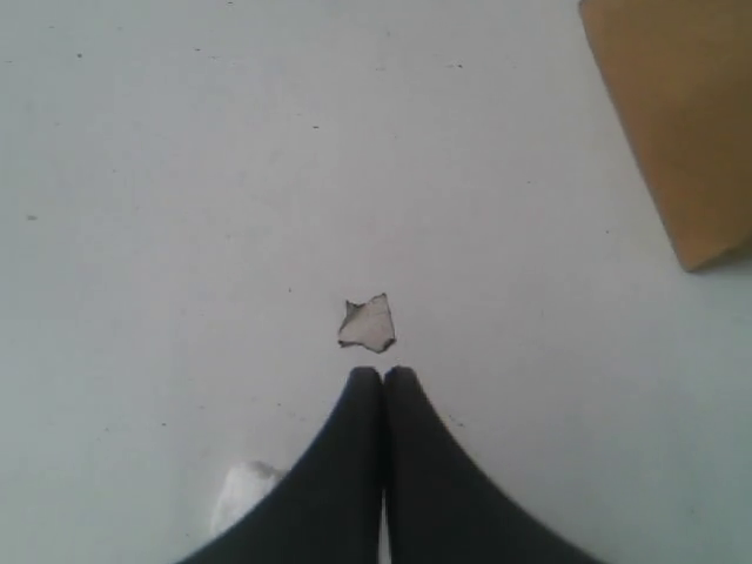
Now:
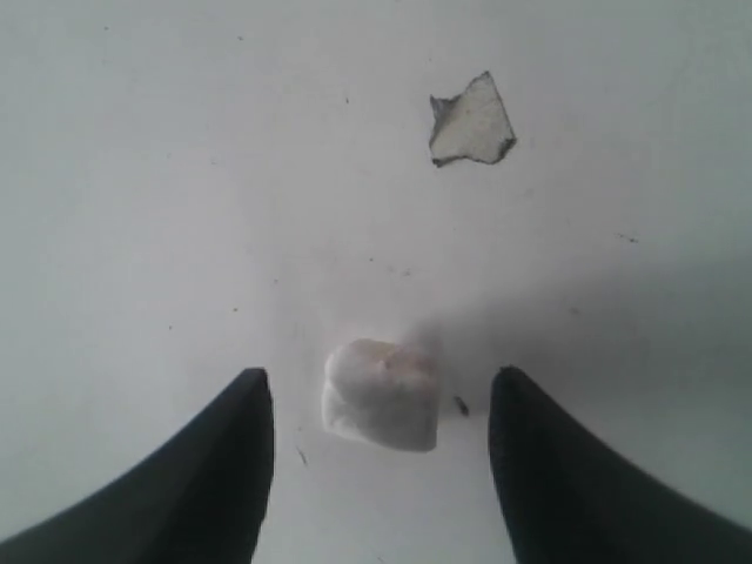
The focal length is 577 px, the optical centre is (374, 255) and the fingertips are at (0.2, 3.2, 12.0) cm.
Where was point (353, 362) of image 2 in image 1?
[251, 472]
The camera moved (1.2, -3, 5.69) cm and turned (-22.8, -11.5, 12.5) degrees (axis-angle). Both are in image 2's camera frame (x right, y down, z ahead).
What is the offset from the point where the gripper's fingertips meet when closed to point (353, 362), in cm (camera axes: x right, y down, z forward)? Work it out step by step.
Match in image 1: (251, 472)
Lens distortion: small
Without the rotation = (251, 472) rotated by (22.8, 11.5, -12.5) degrees = (395, 240)
Shift in y = 240 - 362 = -122 px
Pixels from centre = 240 - 255 = -15 px
Depth = (focal length · move down - pixels from centre · move ahead) / shift = (577 · (-3) - (-15) · 5.69) / (-122) = (-1731 - (-85.35)) / (-122) = -1645.65 / (-122) = 13.5 cm
Right of the camera = (x - centre x) · depth / focal length = (353 - 374) · 13.5 / 577 = -0.5 cm
Down from the camera = (y - centre y) · depth / focal length = (362 - 255) · 13.5 / 577 = 2.5 cm
Offset = (right, down, depth) - fingertips = (-0.5, 2.5, 13.5) - (0.2, 3.2, 12.0) = (-0.7, -0.7, 1.5) cm
Between the fingers? no
